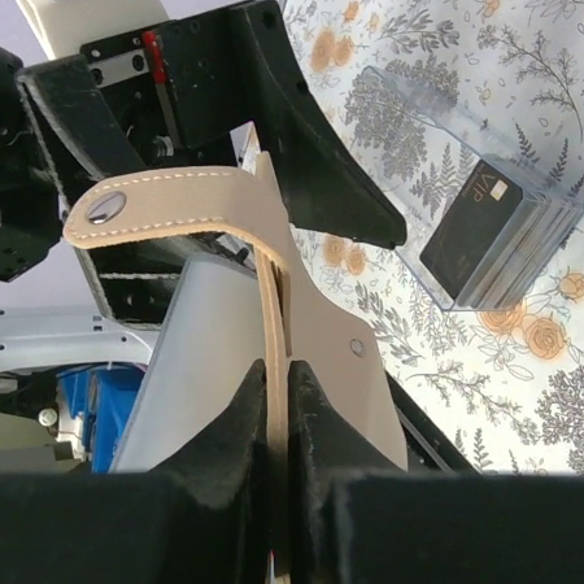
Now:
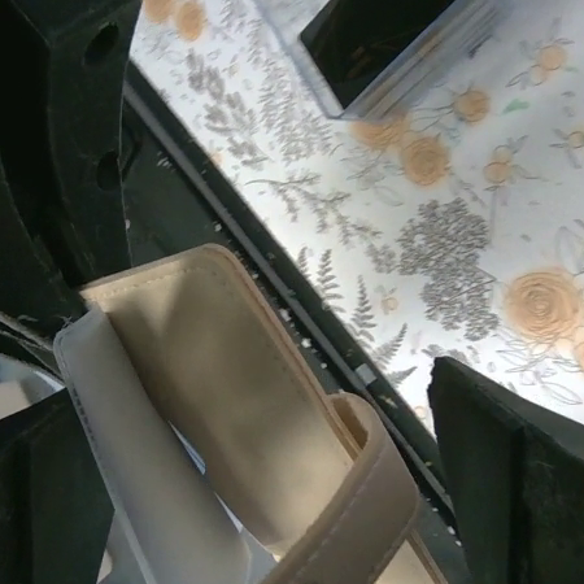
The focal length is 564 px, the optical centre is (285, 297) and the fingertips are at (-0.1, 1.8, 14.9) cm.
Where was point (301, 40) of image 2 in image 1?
[420, 257]
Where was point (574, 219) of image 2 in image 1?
out of view
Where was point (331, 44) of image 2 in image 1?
[442, 255]
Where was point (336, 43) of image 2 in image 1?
[445, 254]
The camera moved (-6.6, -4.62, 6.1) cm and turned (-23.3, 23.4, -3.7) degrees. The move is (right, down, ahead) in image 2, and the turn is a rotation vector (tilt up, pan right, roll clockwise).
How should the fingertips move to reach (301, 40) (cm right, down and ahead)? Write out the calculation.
In image 1: (420, 257)
Lens distortion: small
With the camera's turn undone = (420, 257) rotated by (23.3, -23.4, 3.7) degrees = (196, 7)
Shift in x = 196 - 301 = -105 px
Pixels from centre = 196 - 285 = -89 px
Depth = (focal length * move right - pixels from centre * move ahead) / shift = (564 * (-6.6) - (-89) * 6.1) / (-105) = (-3722.4 - (-542.9)) / (-105) = -3179.5 / (-105) = 30.3 cm
Right of the camera = (x - centre x) * depth / focal length = (301 - 285) * 30.3 / 564 = 0.9 cm
Down from the camera = (y - centre y) * depth / focal length = (40 - 297) * 30.3 / 564 = -13.8 cm
From the fingertips = (right, down, depth) - fingertips = (0.9, -13.8, 30.3) - (-0.1, 1.8, 14.9) = (1.0, -15.6, 15.4) cm
Between the fingers? no
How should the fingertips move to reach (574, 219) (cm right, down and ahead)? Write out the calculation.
In image 1: out of view, so can't triangulate
Depth ≈ 28.9 cm
Right of the camera = (x - centre x) * depth / focal length = (574 - 285) * 28.9 / 564 = 14.8 cm
Down from the camera = (y - centre y) * depth / focal length = (219 - 297) * 28.9 / 564 = -4.0 cm
From the fingertips = (right, down, depth) - fingertips = (14.8, -4.0, 28.9) - (-0.1, 1.8, 14.9) = (14.9, -5.8, 14.0) cm
Between the fingers? no
